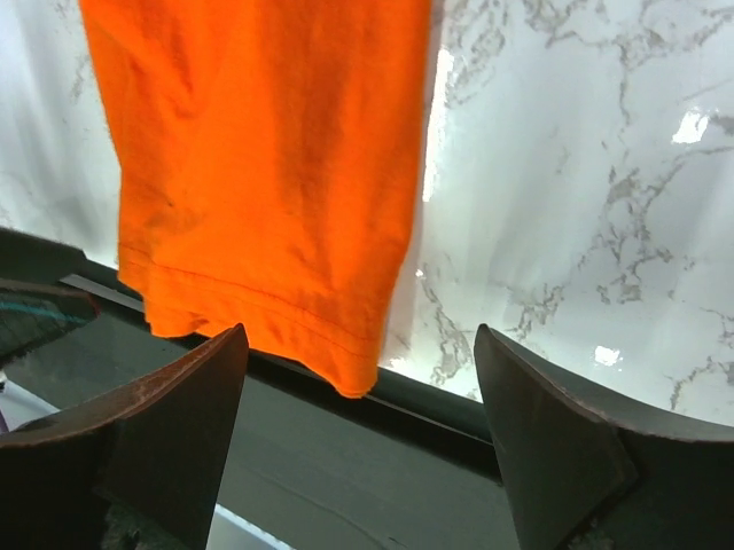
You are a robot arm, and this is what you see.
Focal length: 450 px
In the direction the gripper is pointing, how far off is the orange cloth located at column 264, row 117 (centimetres)? Number only.
=> 6.6
Which way should the end effector shift to line up with the orange cloth, left or right?
=> left
